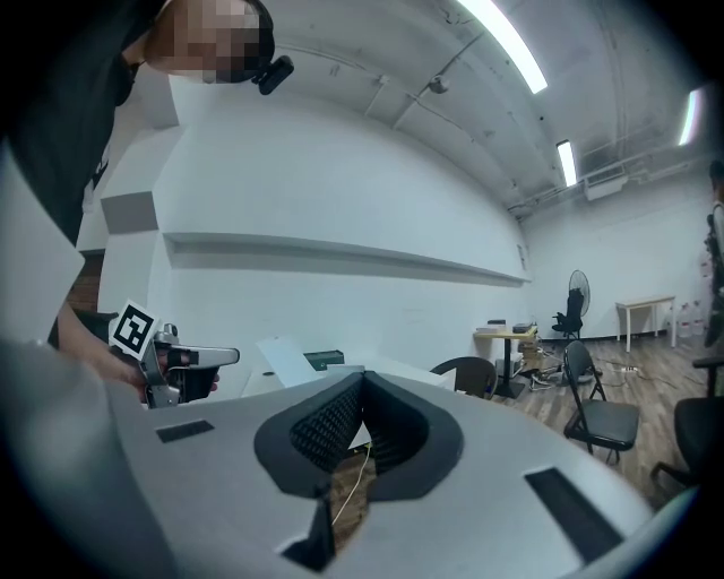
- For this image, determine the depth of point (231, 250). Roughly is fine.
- About 83 cm
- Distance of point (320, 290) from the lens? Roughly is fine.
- About 105 cm
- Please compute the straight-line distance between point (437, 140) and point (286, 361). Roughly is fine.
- About 275 cm
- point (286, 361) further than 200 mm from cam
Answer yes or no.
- Yes
